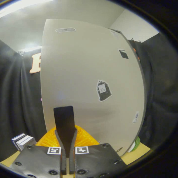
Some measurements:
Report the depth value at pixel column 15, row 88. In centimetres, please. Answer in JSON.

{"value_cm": 61.2}

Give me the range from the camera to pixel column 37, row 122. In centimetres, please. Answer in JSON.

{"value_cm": 63.5}

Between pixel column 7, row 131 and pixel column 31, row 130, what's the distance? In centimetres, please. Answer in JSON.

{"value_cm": 29.0}

